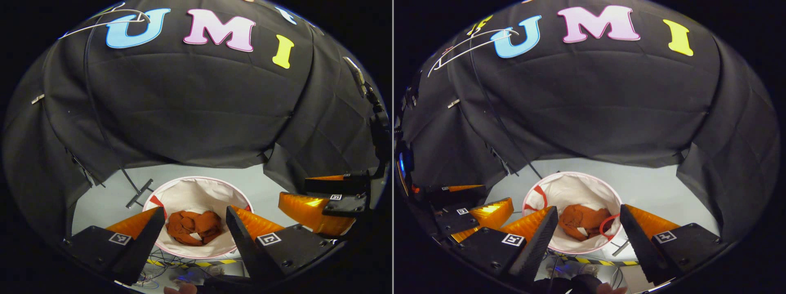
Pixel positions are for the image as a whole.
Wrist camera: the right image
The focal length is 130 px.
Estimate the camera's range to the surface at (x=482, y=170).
About 83.7 centimetres.
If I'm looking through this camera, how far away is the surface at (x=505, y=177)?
Roughly 100.6 centimetres.
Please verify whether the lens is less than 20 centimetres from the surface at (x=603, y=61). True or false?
false
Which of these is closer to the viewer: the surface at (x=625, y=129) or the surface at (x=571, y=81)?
That would be the surface at (x=571, y=81).
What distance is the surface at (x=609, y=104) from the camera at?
Around 66.0 centimetres.
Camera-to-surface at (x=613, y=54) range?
43.4 centimetres.
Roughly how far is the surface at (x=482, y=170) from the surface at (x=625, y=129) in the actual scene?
Just about 122.2 centimetres.
